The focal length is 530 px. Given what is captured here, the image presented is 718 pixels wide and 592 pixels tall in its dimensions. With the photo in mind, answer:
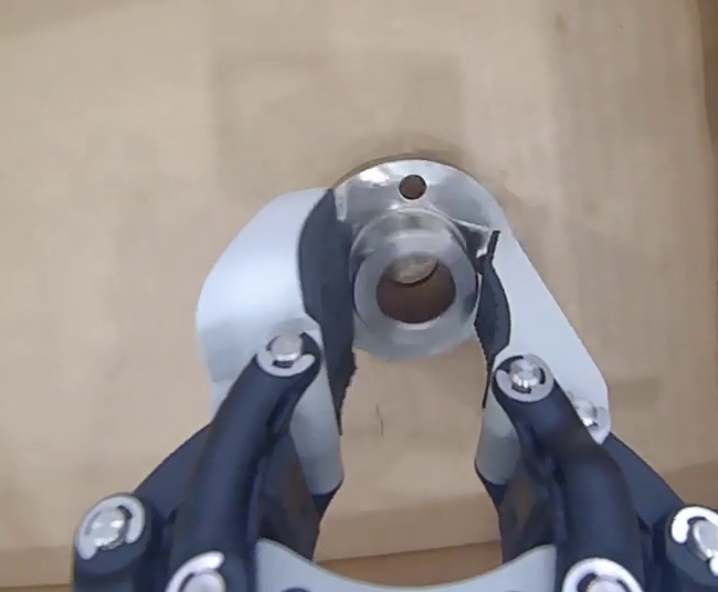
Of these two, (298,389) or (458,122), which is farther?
(458,122)

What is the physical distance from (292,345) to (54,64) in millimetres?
117

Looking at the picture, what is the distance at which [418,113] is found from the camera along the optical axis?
13.7 centimetres

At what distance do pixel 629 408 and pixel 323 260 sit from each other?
10.3cm

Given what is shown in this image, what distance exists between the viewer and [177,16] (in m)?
0.139

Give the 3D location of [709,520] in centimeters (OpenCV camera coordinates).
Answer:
(5.0, 3.2, 7.2)

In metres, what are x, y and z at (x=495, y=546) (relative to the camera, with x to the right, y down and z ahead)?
(0.044, 0.080, 0.173)

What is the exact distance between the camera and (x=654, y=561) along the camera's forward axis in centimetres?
7.1

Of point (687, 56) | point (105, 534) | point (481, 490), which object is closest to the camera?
point (105, 534)

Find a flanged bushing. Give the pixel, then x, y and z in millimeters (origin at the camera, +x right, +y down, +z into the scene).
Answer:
[442,208], at (21, -22, 128)

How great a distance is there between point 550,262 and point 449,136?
0.146ft

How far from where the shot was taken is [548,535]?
0.236 ft

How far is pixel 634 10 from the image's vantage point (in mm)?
120

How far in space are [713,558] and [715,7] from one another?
0.398ft

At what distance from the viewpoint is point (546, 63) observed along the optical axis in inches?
5.01

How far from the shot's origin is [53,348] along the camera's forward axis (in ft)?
0.568

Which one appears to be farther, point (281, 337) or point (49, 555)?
point (49, 555)

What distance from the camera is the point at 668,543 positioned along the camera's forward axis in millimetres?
70
